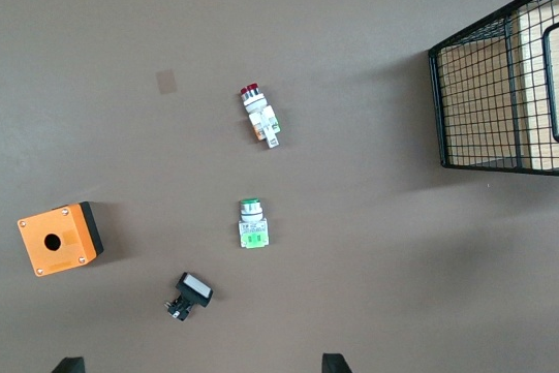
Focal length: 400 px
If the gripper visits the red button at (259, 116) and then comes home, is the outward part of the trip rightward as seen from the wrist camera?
Yes.
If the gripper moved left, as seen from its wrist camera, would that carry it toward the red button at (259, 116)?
No.
